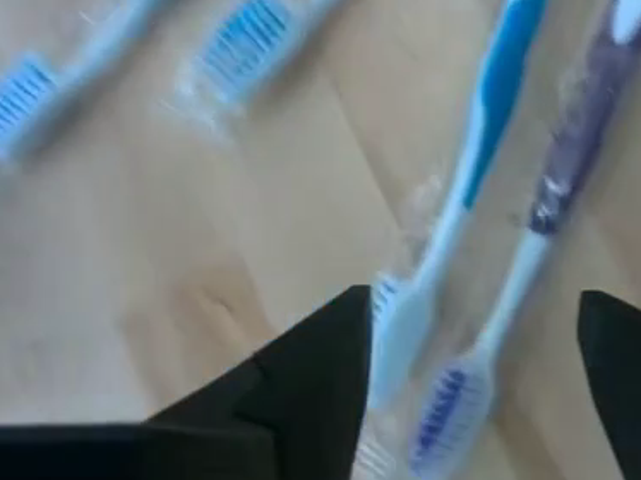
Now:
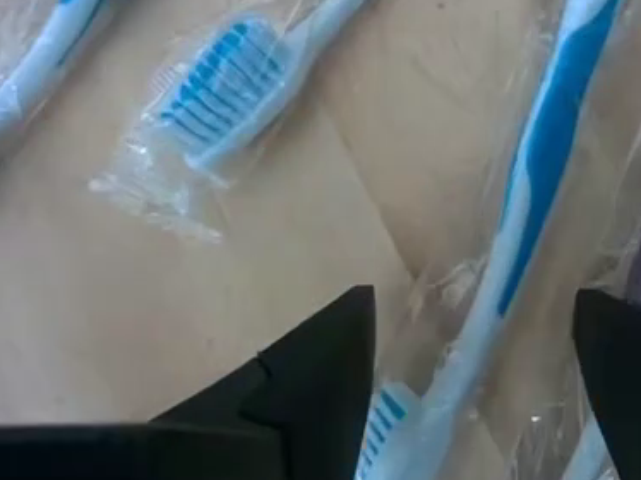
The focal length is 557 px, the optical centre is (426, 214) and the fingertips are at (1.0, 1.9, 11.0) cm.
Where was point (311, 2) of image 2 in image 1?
out of view
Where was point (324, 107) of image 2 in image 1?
[321, 66]
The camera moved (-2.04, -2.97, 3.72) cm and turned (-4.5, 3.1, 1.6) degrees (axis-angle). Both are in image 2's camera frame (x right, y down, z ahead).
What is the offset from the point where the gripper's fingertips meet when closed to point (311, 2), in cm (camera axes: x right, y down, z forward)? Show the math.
Same point in image 1: out of view, so can't triangulate
Depth ≈ 11.9 cm
Right of the camera = (x - centre x) * depth / focal length = (311 - 426) * 11.9 / 557 = -2.5 cm
Down from the camera = (y - centre y) * depth / focal length = (2 - 214) * 11.9 / 557 = -4.5 cm
From the fingertips = (right, down, depth) - fingertips = (-2.5, -4.5, 11.9) - (1.0, 1.9, 11.0) = (-3.5, -6.4, 0.9) cm
If I closed now, would that point be between the fingertips? no
